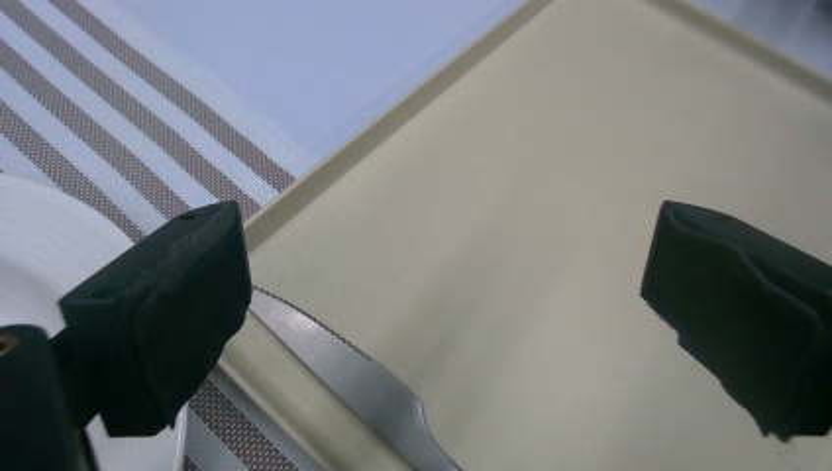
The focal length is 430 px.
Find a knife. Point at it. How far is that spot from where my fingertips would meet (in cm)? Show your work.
Where the fingertips would meet: at (454, 243), depth ≈ 11.2 cm
Knife: at (377, 397), depth ≈ 17.6 cm
Forward = object depth - fingertip depth = 17.6 - 11.2 = 6.4 cm
Right of the fingertips ≈ -2.6 cm
Down from the fingertips ≈ 6.5 cm
Total distance = sqrt(forward^2 + right^2 + down^2) = sqrt(6.4^2 + (-2.6)^2 + 6.5^2) = 9.5 cm
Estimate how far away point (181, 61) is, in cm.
24.9
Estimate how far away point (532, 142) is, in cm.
25.0
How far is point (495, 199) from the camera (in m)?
0.228
